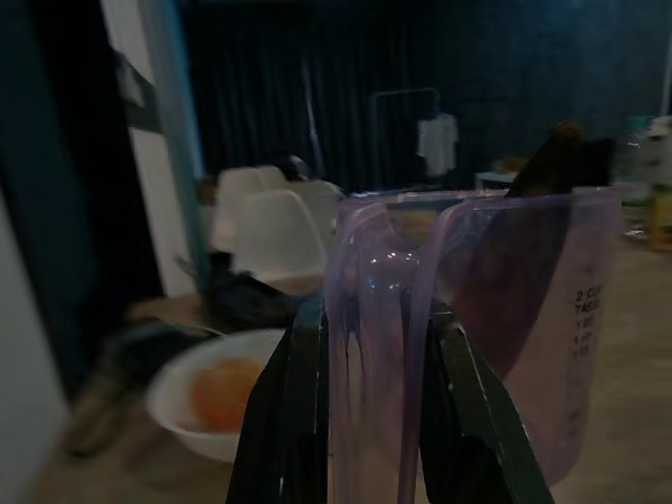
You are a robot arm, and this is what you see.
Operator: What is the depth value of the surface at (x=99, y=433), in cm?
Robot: Estimated at 37 centimeters.
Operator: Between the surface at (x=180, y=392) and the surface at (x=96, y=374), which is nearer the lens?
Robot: Going with the surface at (x=180, y=392).
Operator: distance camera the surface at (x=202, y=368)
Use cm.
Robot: The surface at (x=202, y=368) sits about 37 centimeters away.
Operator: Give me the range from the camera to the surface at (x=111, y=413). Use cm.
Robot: 40 centimeters from the camera.
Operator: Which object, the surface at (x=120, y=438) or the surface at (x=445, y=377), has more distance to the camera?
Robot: The surface at (x=120, y=438) is farther.
